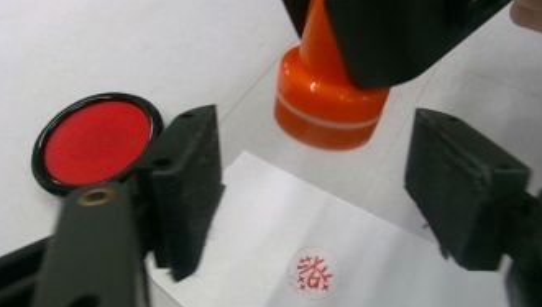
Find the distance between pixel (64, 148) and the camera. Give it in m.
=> 0.190 meters.
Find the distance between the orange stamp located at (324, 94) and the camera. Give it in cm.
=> 7.6 centimeters.
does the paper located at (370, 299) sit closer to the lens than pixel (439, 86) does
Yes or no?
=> Yes.
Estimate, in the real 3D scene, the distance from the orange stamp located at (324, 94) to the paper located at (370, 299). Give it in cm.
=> 10.5 centimeters.
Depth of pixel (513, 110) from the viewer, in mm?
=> 196 millimeters.
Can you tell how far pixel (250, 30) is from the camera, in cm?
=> 25.6 centimeters.
